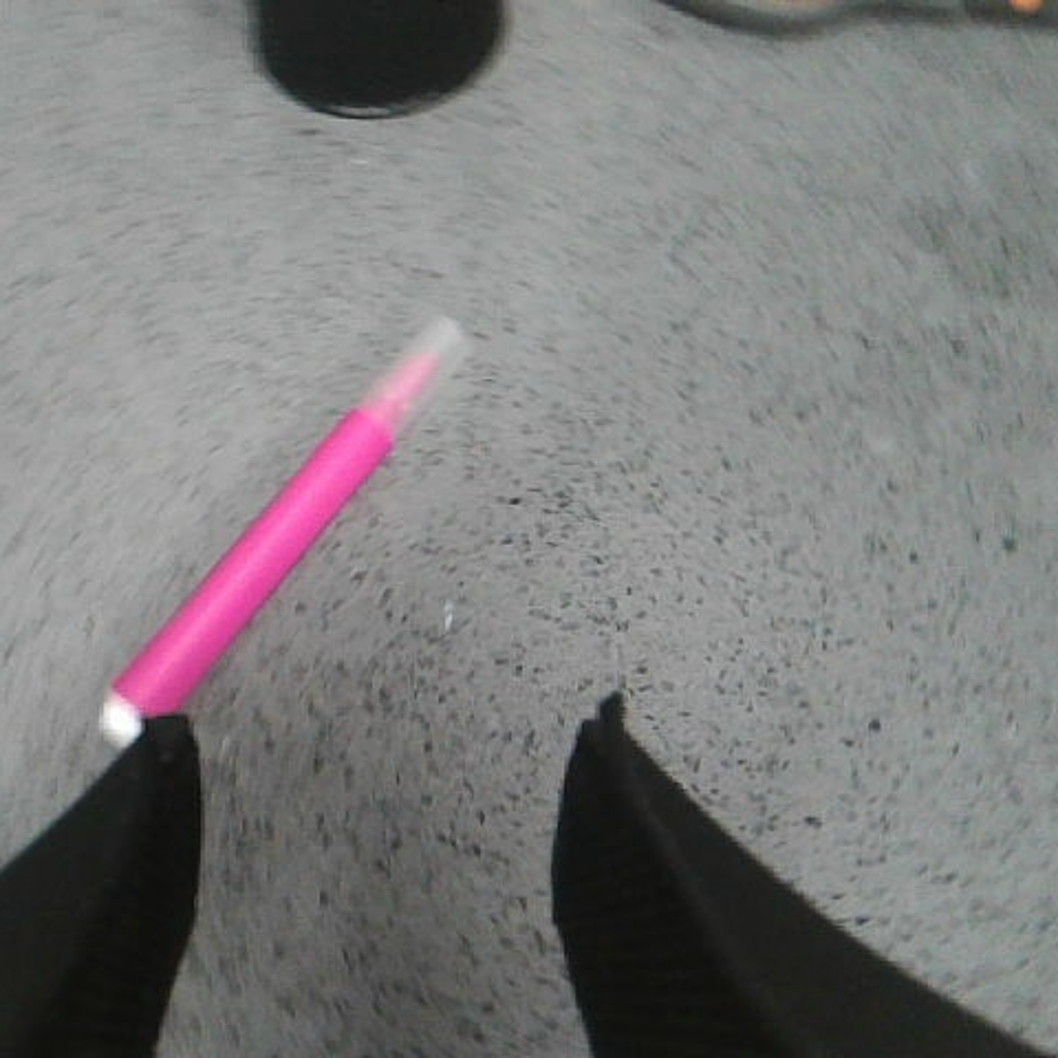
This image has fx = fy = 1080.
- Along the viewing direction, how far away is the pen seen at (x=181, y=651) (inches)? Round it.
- 10in
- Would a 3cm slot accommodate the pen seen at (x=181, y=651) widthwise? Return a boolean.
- True
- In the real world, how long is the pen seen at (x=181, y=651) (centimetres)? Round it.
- 14cm
